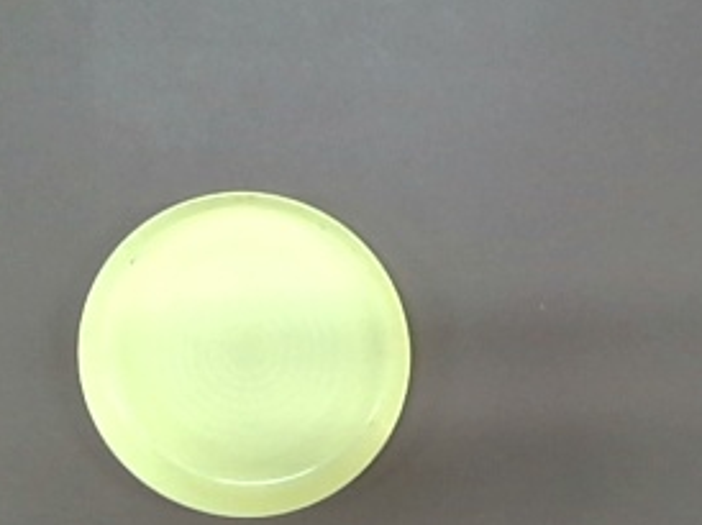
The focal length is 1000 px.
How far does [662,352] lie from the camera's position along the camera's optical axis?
1.857 feet

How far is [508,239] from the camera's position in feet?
1.842

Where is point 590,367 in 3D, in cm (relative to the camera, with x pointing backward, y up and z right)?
(-56.8, -6.0, 13.8)

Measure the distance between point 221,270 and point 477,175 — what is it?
15.4cm

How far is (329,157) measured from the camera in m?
0.559

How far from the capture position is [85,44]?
555 millimetres

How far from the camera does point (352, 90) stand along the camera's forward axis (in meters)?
0.555

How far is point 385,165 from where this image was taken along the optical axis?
1.833 feet

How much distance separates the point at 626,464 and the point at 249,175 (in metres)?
0.274

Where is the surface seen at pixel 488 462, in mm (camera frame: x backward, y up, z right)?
(-574, -116, 80)

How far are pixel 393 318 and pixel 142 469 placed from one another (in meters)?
0.168

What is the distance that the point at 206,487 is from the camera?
572mm

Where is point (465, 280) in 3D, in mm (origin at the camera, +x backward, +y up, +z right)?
(-564, -10, 65)

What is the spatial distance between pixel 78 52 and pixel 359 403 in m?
0.253

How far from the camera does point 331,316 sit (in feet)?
1.851

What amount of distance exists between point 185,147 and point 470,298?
0.596 feet

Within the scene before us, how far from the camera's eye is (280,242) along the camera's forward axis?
1.837 ft

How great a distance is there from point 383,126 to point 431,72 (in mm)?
40
